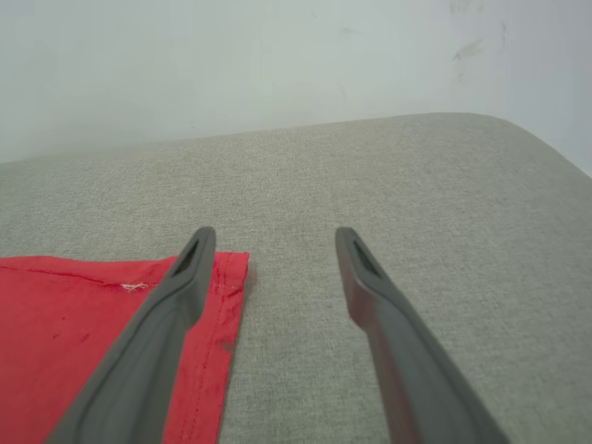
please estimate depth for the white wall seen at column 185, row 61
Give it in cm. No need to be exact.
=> 47cm.
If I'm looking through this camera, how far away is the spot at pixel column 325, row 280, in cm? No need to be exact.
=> 20cm.
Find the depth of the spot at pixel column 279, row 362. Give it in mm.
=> 166mm.
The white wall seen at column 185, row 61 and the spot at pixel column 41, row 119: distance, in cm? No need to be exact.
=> 30cm.
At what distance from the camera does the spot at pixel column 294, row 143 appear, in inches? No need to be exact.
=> 14in.
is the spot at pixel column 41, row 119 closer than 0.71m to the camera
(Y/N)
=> Y.
